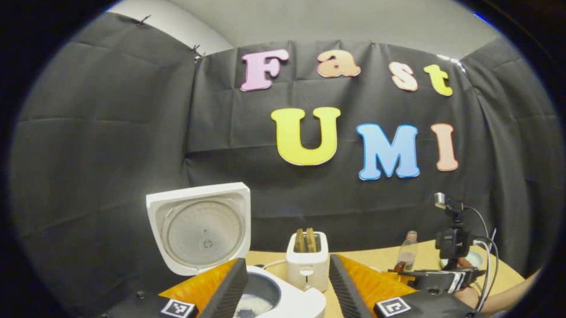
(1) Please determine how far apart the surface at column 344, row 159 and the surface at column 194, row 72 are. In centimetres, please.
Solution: Around 114.3 centimetres, point to point.
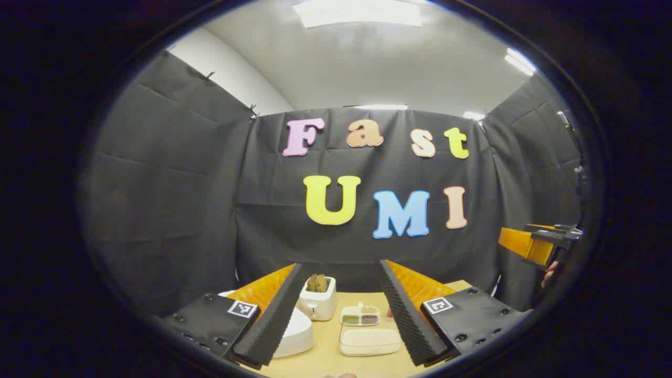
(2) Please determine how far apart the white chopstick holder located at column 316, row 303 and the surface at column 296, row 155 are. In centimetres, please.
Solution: Around 100.5 centimetres, point to point.
